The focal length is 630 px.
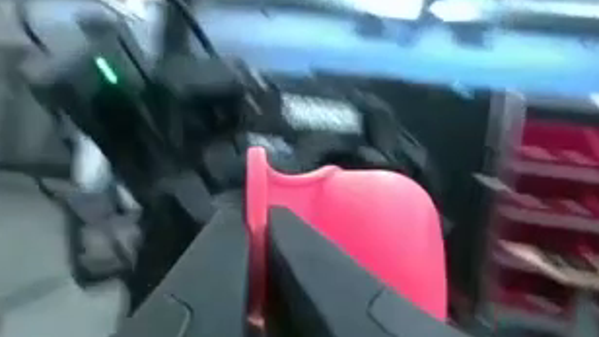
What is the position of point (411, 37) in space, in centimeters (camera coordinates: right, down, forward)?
(73.2, -88.7, 441.5)

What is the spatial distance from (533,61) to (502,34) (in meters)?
0.258

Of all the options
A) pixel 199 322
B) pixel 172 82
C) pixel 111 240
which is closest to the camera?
pixel 199 322

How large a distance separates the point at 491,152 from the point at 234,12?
1945mm

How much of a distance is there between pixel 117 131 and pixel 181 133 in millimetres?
43

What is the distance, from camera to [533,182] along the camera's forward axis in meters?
4.031

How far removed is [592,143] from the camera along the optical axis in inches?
158.34

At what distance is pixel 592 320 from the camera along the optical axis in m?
3.336

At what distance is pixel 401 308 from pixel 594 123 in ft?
14.185

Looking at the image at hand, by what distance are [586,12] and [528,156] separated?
3.355ft

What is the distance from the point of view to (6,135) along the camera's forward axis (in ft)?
14.849

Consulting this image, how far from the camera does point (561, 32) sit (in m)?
4.315

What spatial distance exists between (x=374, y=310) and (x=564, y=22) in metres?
4.632

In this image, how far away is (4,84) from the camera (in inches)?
176.48

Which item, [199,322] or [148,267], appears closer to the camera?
[199,322]

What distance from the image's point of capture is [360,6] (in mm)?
4416

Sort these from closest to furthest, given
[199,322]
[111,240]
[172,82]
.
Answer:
[199,322] → [111,240] → [172,82]

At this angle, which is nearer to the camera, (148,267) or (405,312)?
(405,312)

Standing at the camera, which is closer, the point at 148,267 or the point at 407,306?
the point at 407,306

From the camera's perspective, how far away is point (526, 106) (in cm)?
408.1

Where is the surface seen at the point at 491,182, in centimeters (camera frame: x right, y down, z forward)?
(111.1, 7.2, 404.1)

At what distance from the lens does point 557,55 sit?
431.4cm

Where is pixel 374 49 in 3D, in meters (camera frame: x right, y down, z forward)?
(0.490, -0.816, 4.424)
